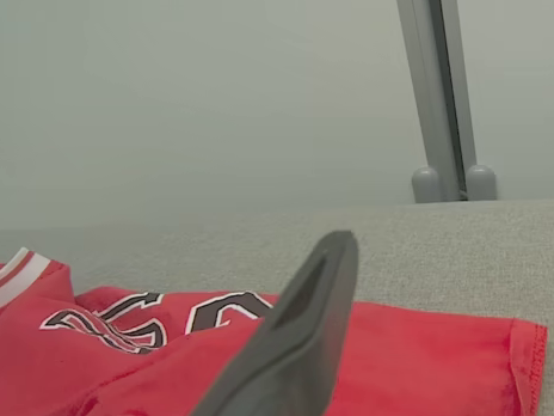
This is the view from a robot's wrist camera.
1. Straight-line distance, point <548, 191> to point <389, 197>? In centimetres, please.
~22.2 centimetres
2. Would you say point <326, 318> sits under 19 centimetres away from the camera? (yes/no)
Yes
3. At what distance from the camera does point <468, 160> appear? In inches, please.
Estimated at 29.4 inches.
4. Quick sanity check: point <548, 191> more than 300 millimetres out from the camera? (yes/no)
Yes
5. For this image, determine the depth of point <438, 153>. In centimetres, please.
Roughly 76.0 centimetres from the viewpoint.
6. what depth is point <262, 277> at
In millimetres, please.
Approximately 405 millimetres.
